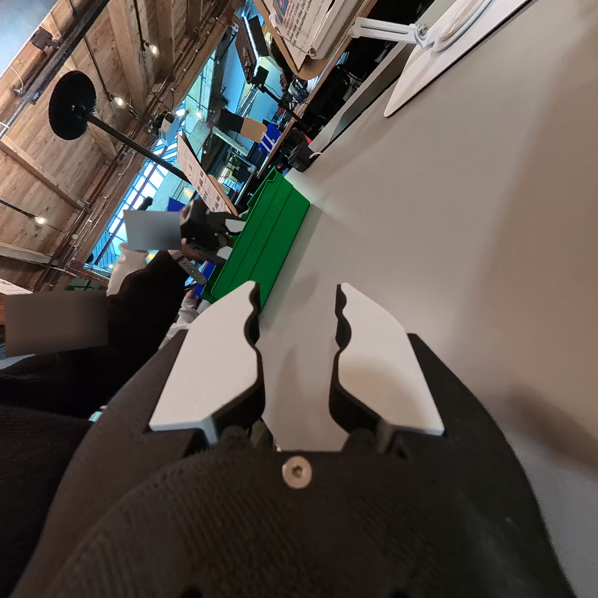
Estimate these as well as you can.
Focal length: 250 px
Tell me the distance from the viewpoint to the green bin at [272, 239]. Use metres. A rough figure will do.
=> Approx. 0.50 m.
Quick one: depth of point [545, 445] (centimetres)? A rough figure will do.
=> Approx. 10 cm.
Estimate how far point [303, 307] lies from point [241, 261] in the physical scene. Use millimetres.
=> Approx. 187 mm.
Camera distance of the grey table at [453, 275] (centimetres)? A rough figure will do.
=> Approx. 17 cm.
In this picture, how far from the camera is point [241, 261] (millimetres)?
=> Approx. 465 mm.
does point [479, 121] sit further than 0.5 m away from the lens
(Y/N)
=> N.
